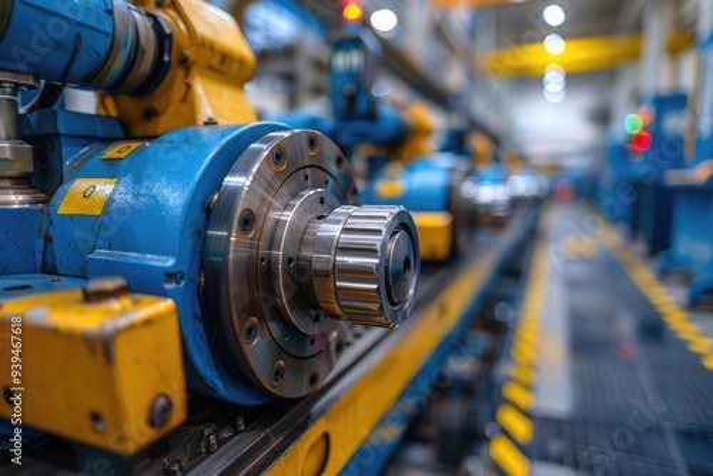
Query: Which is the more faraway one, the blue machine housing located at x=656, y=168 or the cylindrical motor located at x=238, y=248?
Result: blue machine housing
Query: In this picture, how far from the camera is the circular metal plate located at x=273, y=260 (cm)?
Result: 68.2
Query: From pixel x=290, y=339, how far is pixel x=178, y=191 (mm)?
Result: 246
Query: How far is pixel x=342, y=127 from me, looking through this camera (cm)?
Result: 189.4
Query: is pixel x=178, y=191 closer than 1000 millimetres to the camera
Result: Yes.
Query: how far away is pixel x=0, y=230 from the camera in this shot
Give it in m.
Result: 0.700
